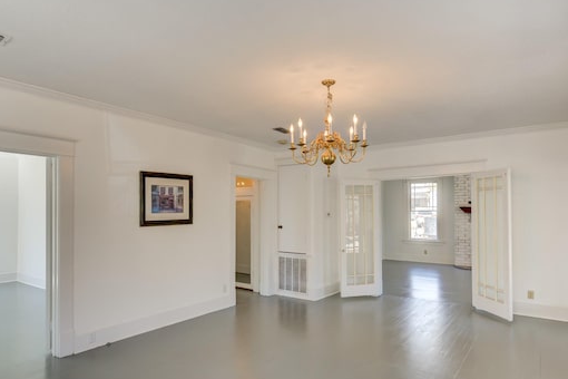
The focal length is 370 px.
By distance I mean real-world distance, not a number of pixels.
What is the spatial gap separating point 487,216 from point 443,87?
289 centimetres

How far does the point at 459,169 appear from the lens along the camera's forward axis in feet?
19.5

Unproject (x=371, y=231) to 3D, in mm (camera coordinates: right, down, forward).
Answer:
(1578, 766, 6761)

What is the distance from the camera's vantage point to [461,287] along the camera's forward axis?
294 inches

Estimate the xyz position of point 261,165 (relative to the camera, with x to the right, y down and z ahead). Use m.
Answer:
(-0.41, -0.41, 6.42)

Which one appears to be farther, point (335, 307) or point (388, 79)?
point (335, 307)

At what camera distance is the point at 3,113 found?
3.26 meters

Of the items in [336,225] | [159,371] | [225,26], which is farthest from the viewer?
[336,225]

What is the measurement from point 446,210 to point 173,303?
858 centimetres

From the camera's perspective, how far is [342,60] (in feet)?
9.58

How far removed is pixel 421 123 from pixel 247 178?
3111mm

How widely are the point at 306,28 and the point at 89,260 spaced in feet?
10.6

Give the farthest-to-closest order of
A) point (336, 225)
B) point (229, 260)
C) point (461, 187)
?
1. point (461, 187)
2. point (336, 225)
3. point (229, 260)

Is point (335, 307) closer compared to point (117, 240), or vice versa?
point (117, 240)

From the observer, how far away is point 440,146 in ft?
20.0

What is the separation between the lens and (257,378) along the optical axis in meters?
3.22

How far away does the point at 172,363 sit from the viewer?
347 cm

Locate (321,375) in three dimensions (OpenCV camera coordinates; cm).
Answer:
(34, 170, 332)

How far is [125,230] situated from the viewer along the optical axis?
13.8 feet

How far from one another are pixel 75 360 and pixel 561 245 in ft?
20.2

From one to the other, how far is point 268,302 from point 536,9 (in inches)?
199

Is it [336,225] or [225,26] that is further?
[336,225]

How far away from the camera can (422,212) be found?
11.1 m
